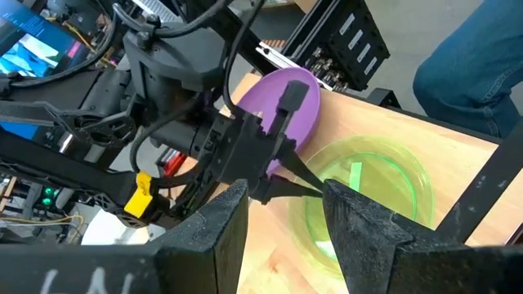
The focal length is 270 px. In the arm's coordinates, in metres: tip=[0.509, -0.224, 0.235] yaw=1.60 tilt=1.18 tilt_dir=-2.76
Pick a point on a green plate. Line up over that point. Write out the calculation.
Green plate: pixel (365, 162)
Where the gripper would land: (423, 282)
Error right in the picture ≈ -0.014 m
Error up in the picture ≈ 0.126 m
Picture right, in the arm's axes = (cos(yaw), sin(yaw)) = (cos(1.60), sin(1.60)) = (-0.029, 1.000)
Picture up, in the arm's axes = (-sin(yaw), cos(yaw)) = (-1.000, -0.029)
Move = error right × picture right + error up × picture up = -0.014 × (-0.029, 1.000) + 0.126 × (-1.000, -0.029) = (-0.126, -0.018) m
Target = tip + move = (0.509, -0.224) + (-0.126, -0.018) = (0.383, -0.242) m
Length of the move = √((-0.126)² + (-0.018)²) = 0.127 m
Lined up before the move (within 0.02 m)? 0.127 ≥ 0.02, so no
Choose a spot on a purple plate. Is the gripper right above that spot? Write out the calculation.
Purple plate: pixel (260, 99)
Where the gripper would land: (423, 282)
Error right in the picture ≈ -0.136 m
Error up in the picture ≈ 0.297 m
Picture right, in the arm's axes = (cos(yaw), sin(yaw)) = (cos(1.60), sin(1.60)) = (-0.029, 1.000)
Picture up, in the arm's axes = (-sin(yaw), cos(yaw)) = (-1.000, -0.029)
Move = error right × picture right + error up × picture up = -0.136 × (-0.029, 1.000) + 0.297 × (-1.000, -0.029) = (-0.293, -0.145) m
Target = tip + move = (0.509, -0.224) + (-0.293, -0.145) = (0.216, -0.369) m
Length of the move = √((-0.293)² + (-0.145)²) = 0.327 m
Lined up (within 0.02 m)? 0.327 ≥ 0.02, so no
